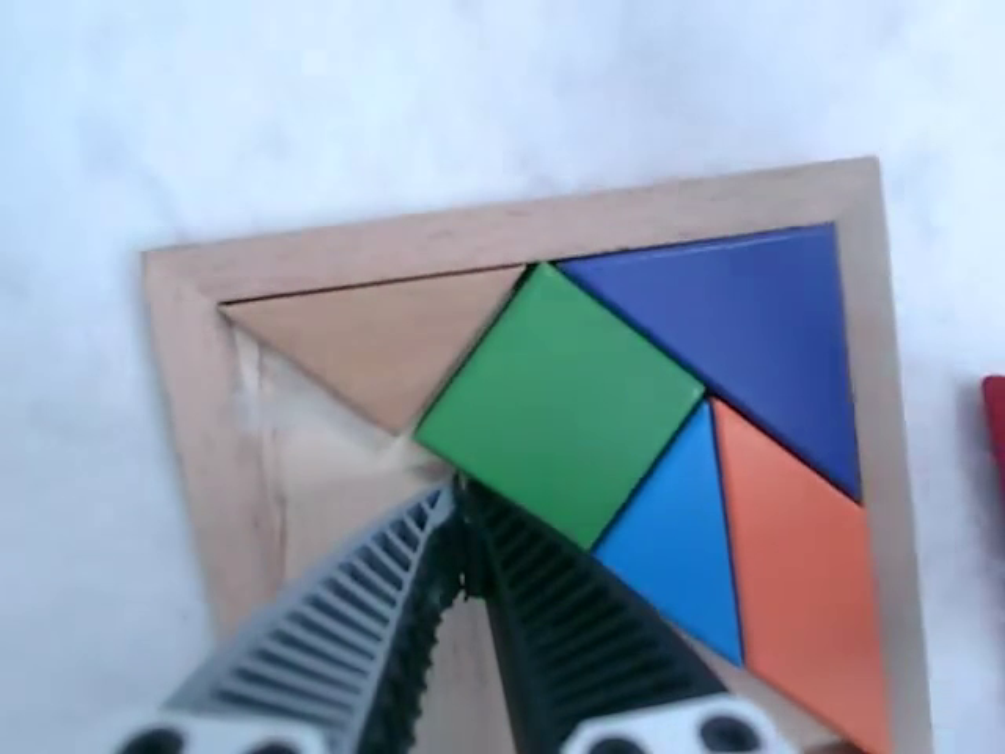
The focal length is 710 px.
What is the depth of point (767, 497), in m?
0.122
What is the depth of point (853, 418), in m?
0.123
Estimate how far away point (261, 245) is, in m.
0.117
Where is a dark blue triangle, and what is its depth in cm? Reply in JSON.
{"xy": [738, 329], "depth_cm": 11.9}
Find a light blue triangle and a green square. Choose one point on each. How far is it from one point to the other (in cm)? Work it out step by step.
Light blue triangle: pixel (676, 533), depth ≈ 12.1 cm
Green square: pixel (559, 401), depth ≈ 11.7 cm
Difference in the image plane ≈ 3.0 cm
Depth difference = 12.1 − 11.7 = 0.4 cm
Total distance = √(difference in the image plane² + depth difference²) = √(3.0² + 0.4²) = 3.0 cm
